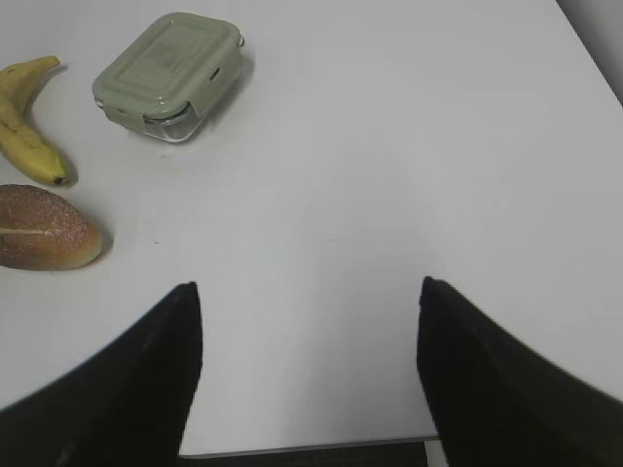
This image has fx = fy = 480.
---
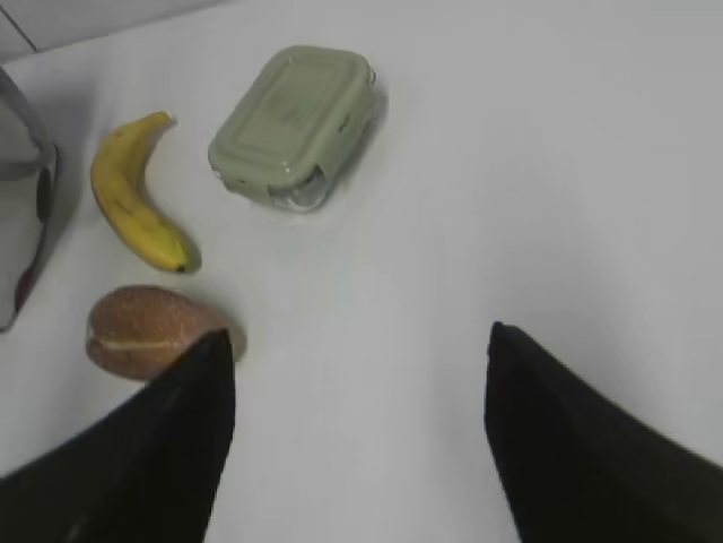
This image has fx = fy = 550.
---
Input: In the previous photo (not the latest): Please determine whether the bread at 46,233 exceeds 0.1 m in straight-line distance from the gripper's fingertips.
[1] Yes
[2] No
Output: 1
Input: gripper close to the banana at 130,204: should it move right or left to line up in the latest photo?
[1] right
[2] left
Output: 2
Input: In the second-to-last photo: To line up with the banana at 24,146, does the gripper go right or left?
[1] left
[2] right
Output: 1
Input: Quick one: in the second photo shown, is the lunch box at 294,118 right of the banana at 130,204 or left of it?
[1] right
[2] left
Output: 1
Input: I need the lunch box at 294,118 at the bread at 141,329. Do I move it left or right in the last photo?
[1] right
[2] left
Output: 2
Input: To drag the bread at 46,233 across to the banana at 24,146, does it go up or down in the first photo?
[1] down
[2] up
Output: 2
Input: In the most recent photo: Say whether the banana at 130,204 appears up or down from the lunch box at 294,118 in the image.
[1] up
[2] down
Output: 2
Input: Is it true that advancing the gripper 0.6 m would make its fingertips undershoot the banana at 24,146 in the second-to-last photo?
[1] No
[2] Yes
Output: 1
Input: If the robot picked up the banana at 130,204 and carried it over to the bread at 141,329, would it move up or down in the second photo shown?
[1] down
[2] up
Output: 1
